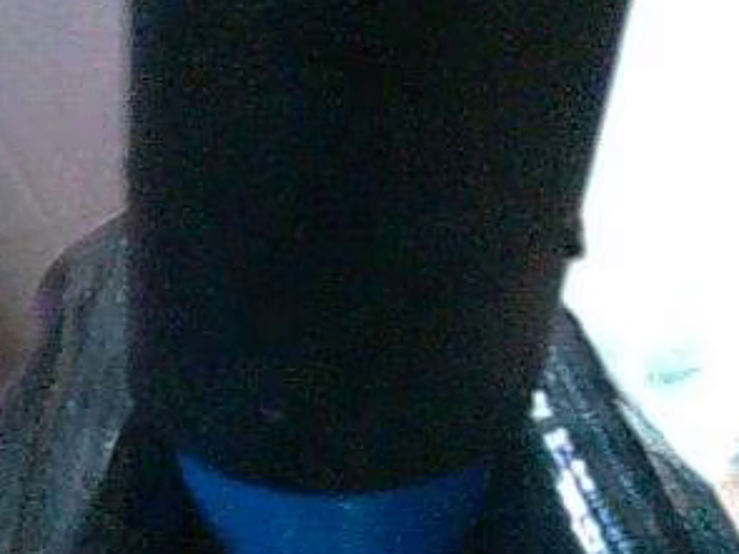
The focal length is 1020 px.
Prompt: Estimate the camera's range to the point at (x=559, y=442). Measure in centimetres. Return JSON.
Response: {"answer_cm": 6.5}

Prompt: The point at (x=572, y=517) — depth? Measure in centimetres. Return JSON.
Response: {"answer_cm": 6.3}

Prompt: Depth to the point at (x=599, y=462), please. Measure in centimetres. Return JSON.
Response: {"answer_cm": 6.4}

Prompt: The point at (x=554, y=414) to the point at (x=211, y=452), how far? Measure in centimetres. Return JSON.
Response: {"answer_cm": 2.1}

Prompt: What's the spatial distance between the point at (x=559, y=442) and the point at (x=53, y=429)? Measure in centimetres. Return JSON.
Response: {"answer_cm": 3.1}

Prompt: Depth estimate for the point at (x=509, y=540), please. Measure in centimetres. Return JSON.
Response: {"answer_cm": 6.5}

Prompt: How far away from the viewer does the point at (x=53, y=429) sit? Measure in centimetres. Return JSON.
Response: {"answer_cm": 6.1}

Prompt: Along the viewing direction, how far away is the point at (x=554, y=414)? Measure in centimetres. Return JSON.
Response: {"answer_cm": 6.6}

